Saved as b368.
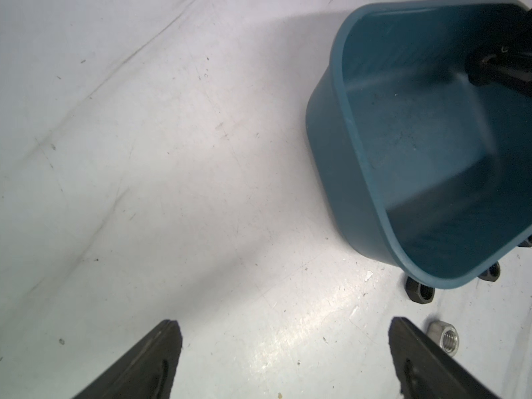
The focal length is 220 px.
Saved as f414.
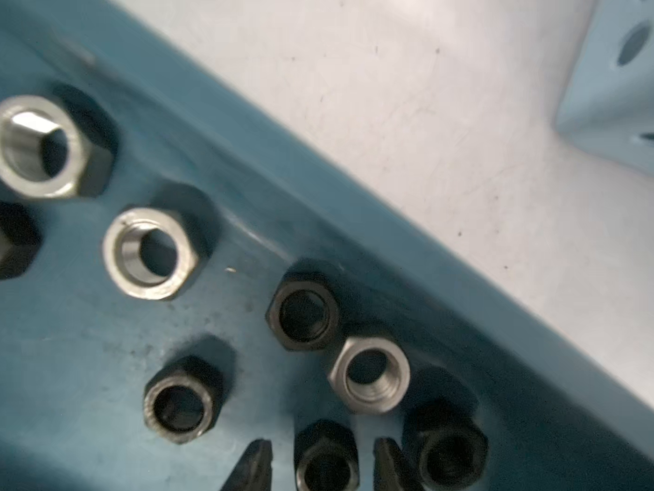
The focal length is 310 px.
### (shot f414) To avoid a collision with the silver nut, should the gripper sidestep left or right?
right

